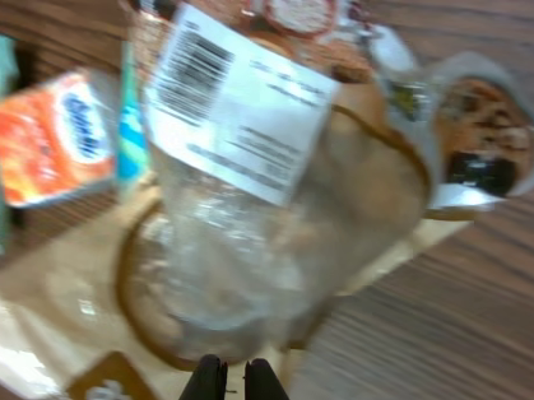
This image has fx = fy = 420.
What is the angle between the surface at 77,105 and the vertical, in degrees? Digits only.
87
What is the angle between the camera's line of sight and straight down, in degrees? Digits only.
22
